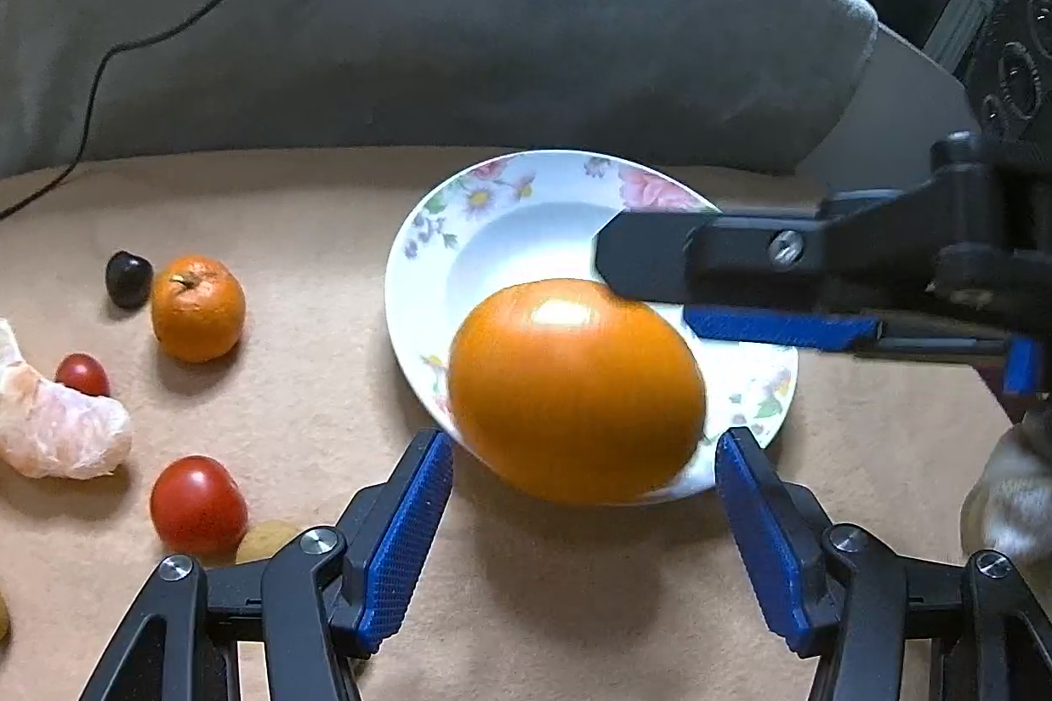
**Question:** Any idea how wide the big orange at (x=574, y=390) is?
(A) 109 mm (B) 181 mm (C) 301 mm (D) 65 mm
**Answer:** (D) 65 mm

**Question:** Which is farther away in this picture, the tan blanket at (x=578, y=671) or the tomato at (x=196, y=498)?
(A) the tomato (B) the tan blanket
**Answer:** (B) the tan blanket

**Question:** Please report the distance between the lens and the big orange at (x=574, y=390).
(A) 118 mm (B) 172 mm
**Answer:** (A) 118 mm

